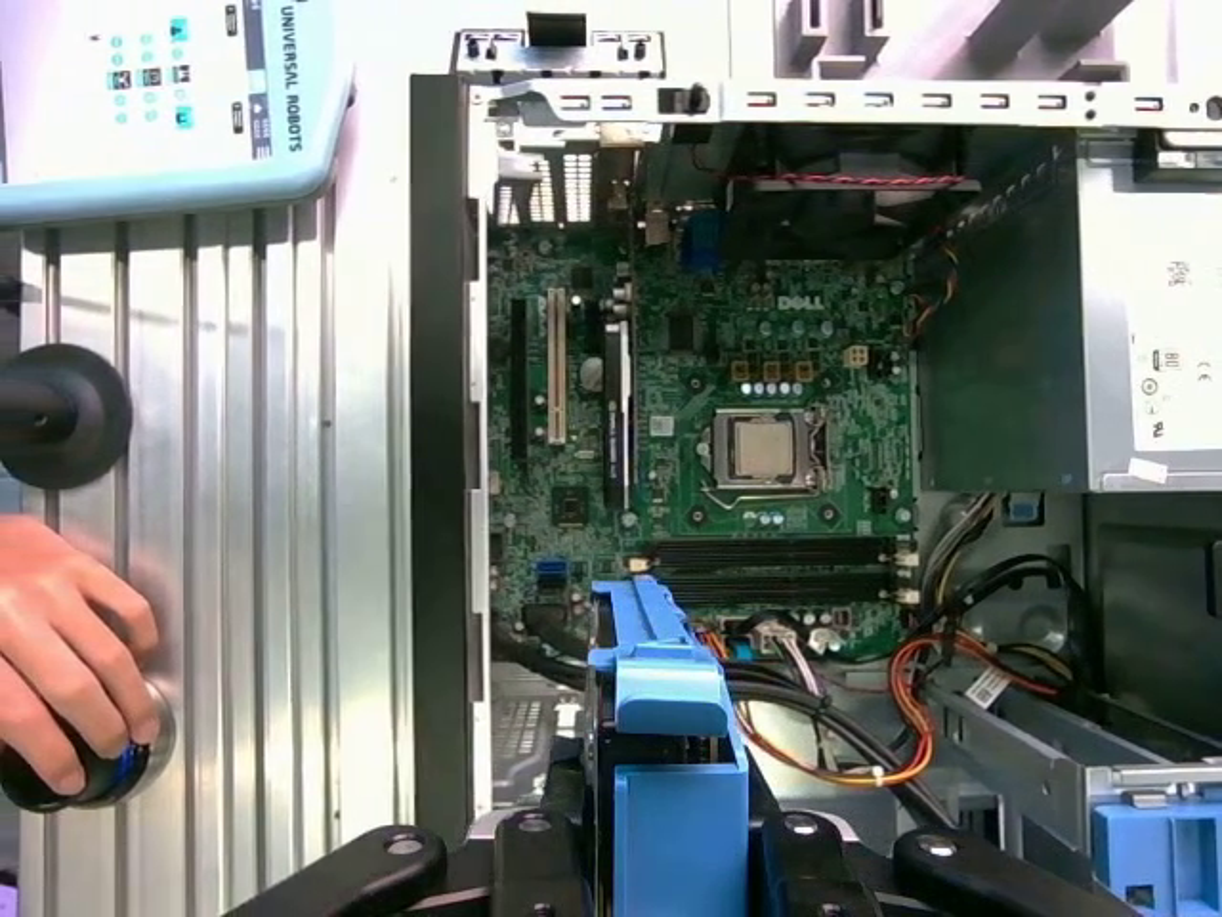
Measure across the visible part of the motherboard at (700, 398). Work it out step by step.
Actual size: about 19.9 cm
Edges: (693, 618), (705, 265)
Apparent size = sqrt((705 - 693)^2 + (618 - 265)^2) = 353 px
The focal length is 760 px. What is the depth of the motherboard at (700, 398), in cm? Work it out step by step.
Depth = focal length * actual size / apparent size = 760 * 19.9 / 353 = 42.8 cm
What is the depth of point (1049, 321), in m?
0.32
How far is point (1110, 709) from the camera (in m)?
0.38
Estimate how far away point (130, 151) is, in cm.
40.7
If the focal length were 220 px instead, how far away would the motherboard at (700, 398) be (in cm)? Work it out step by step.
Depth = focal length * actual size / apparent size = 220 * 19.9 / 353 = 12.4 cm
